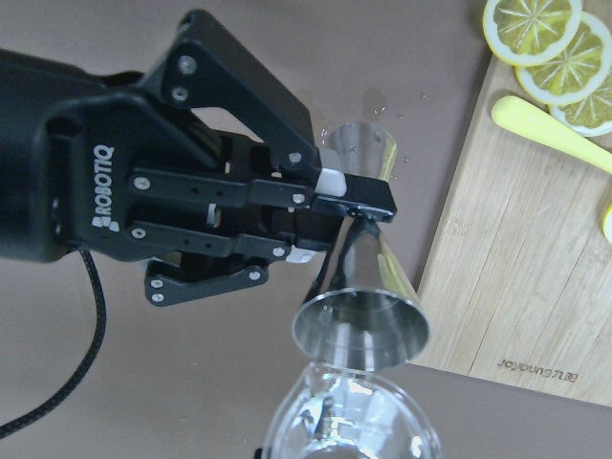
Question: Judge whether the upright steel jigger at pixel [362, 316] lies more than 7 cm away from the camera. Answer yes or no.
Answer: yes

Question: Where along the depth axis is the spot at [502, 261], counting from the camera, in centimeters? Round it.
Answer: roughly 36 cm

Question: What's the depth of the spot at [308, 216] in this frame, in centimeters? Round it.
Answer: roughly 21 cm

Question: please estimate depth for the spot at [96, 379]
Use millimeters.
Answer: roughly 501 mm

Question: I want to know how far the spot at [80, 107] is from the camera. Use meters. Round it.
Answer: roughly 0.15 m

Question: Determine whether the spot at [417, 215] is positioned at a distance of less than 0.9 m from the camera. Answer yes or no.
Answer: yes

